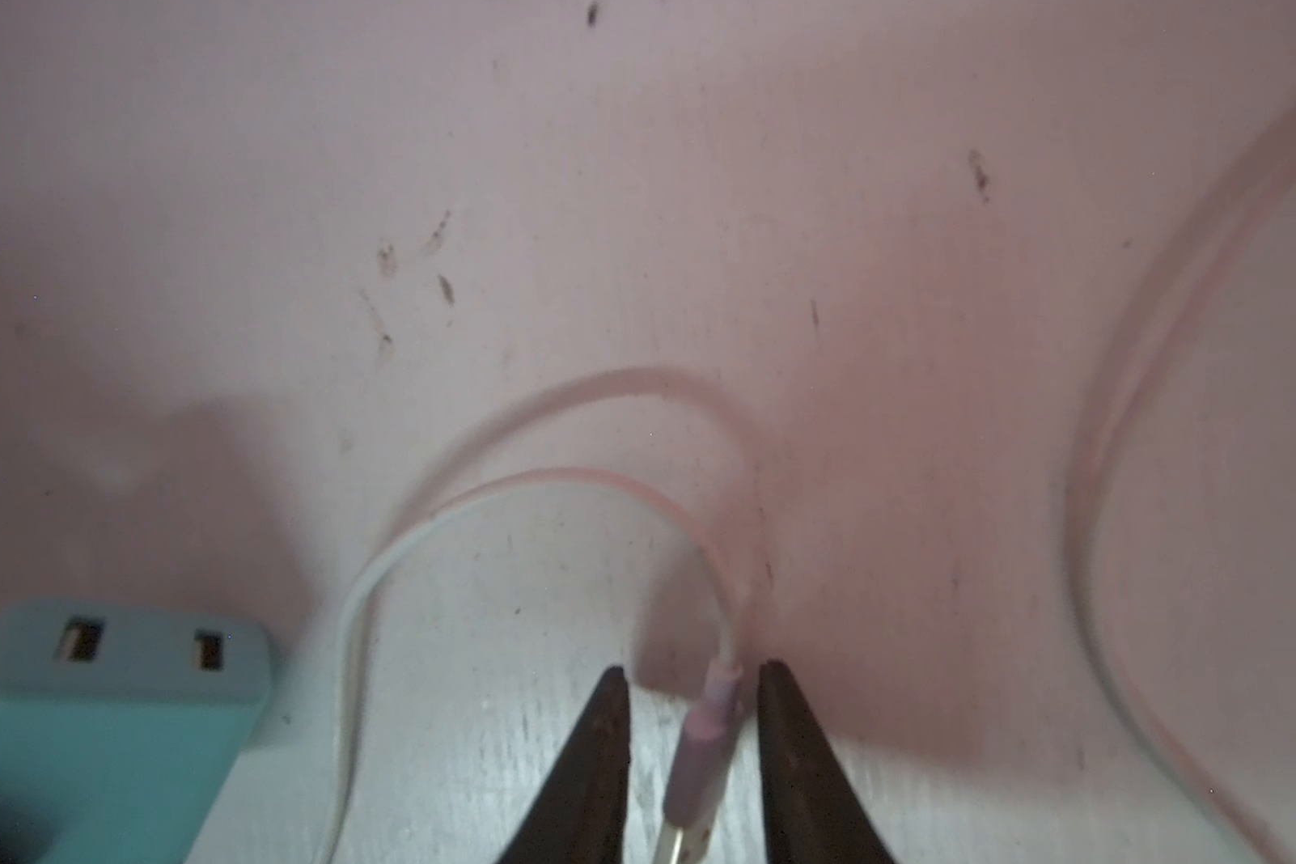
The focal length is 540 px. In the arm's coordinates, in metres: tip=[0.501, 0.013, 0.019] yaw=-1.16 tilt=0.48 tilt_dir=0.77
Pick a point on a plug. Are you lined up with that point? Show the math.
Plug: at (707, 748)
Going straight down, the gripper lands at: (706, 687)
Error right in the picture ≈ 0.001 m
Error up in the picture ≈ -0.008 m
Picture right, in the arm's axes = (cos(yaw), sin(yaw)) = (cos(-1.16), sin(-1.16)) = (0.399, -0.917)
Picture up, in the arm's axes = (-sin(yaw), cos(yaw)) = (0.917, 0.399)
Move = error right · picture right + error up · picture up = 0.001 · (0.399, -0.917) + (-0.008) · (0.917, 0.399) = (-0.007, -0.004) m
Target = tip + move = (0.501, 0.013) + (-0.007, -0.004) = (0.494, 0.009) m
Distance to move = √((-0.007)² + (-0.004)²) = 0.008 m
Lined up (within 0.02 m)? 0.008 < 0.02, so yes
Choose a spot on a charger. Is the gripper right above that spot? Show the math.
Charger: at (102, 700)
Going straight down, the gripper lands at: (706, 687)
Error right in the picture ≈ -0.101 m
Error up in the picture ≈ -0.001 m
Picture right, in the arm's axes = (cos(yaw), sin(yaw)) = (cos(-1.16), sin(-1.16)) = (0.399, -0.917)
Picture up, in the arm's axes = (-sin(yaw), cos(yaw)) = (0.917, 0.399)
Move = error right · picture right + error up · picture up = -0.101 · (0.399, -0.917) + (-0.001) · (0.917, 0.399) = (-0.041, 0.092) m
Target = tip + move = (0.501, 0.013) + (-0.041, 0.092) = (0.460, 0.105) m
Distance to move = √((-0.041)² + 0.092²) = 0.101 m
Lined up (within 0.02 m)? 0.101 ≥ 0.02, so no
